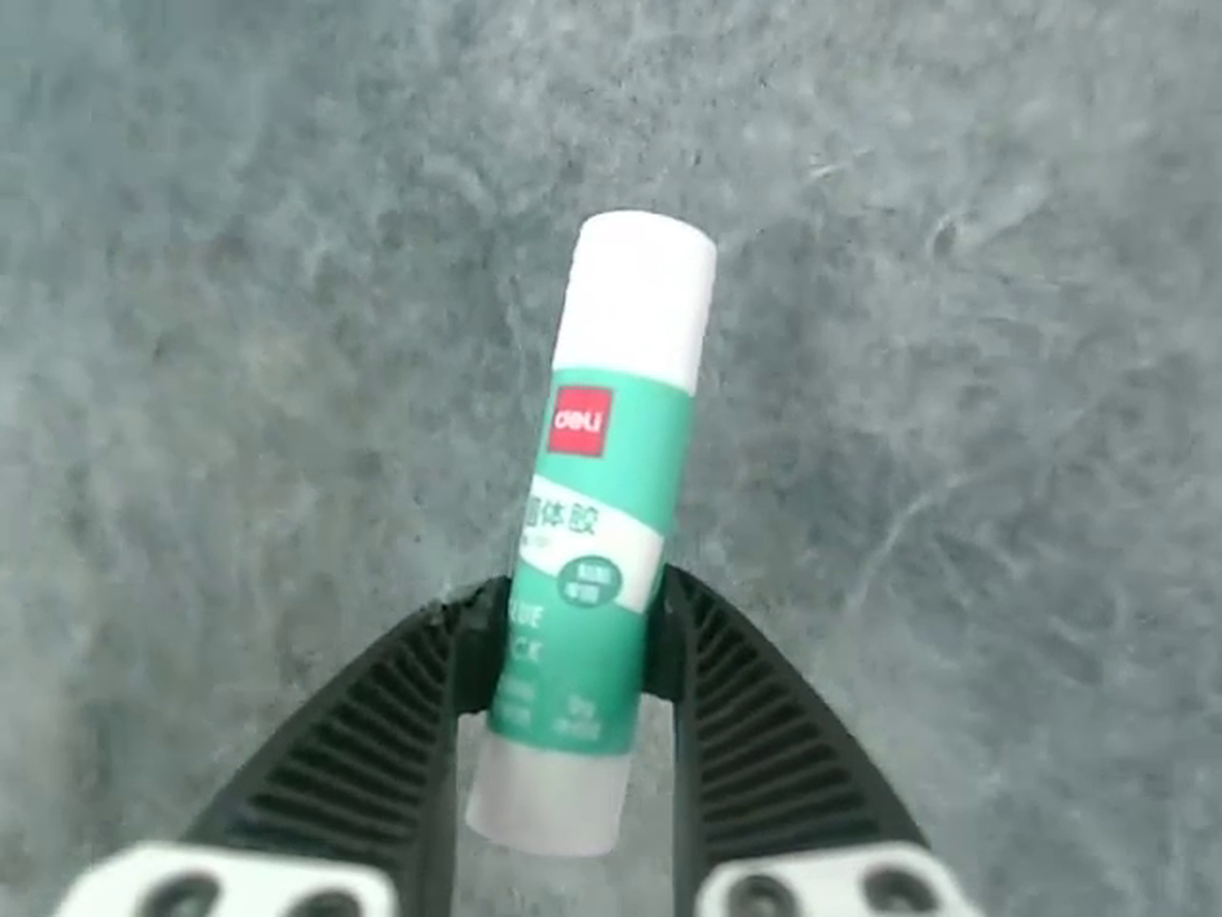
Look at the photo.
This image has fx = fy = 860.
Question: What would you say the width of the green-and-white glue stick @ 554,765 is?
Answer: 2.0 cm

Question: Need the green-and-white glue stick @ 554,765's length.
a) 13.0 cm
b) 9.3 cm
Answer: b

